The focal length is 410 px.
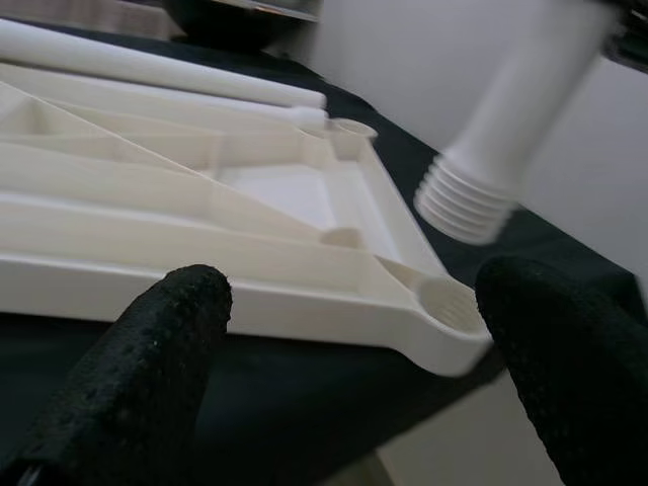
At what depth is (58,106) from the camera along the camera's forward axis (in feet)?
1.177

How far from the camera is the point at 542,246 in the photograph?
431mm

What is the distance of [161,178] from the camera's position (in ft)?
0.981

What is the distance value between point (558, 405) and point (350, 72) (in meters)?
0.826

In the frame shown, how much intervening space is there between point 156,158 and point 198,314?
0.895 ft

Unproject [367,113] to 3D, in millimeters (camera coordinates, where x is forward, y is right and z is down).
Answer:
(709, 68, -222)

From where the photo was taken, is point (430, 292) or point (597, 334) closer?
point (597, 334)

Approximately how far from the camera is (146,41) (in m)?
0.730

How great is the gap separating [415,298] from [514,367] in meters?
0.159

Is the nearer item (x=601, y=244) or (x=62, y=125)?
(x=62, y=125)

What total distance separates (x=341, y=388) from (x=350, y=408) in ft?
0.048

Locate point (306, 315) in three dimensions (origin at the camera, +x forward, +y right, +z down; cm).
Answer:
(22.5, -1.1, 3.9)

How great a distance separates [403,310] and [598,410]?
0.547 ft

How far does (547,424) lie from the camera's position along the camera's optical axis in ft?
0.248

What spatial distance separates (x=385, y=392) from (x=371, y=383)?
0.58 inches

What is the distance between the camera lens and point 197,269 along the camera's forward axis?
0.091 meters

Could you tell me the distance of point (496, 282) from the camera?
3.60 inches

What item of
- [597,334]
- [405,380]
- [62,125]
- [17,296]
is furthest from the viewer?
[62,125]

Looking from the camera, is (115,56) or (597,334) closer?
(597,334)

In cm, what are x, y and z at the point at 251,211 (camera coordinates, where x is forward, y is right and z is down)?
(29.3, -5.3, -2.3)

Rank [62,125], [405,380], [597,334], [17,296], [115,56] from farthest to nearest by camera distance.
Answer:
[115,56] > [62,125] > [405,380] > [17,296] > [597,334]

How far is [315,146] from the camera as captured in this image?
1.479ft

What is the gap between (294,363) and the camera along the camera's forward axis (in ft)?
0.713
